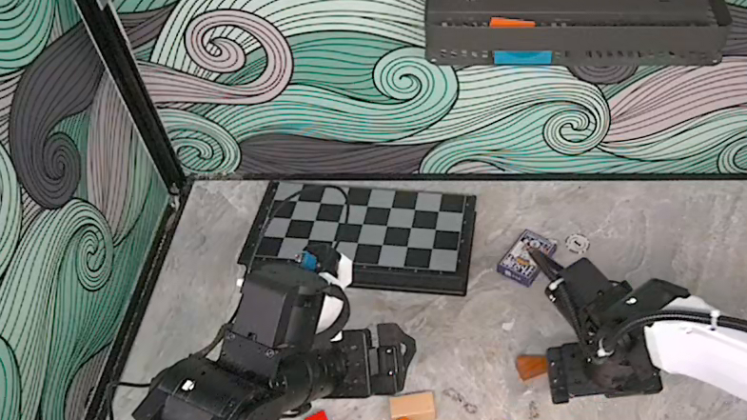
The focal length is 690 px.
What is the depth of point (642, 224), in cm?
117.0
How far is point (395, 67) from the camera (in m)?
1.114
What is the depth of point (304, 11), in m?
1.032
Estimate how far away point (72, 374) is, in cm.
97.1
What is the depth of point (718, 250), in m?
1.133
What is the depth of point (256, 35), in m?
1.074
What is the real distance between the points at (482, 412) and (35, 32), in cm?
77.0
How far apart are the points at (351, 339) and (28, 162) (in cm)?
53.4
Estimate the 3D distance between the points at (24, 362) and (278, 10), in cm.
58.8
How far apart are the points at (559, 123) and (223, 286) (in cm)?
61.9
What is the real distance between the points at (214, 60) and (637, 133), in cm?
71.4
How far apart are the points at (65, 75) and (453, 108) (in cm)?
57.2
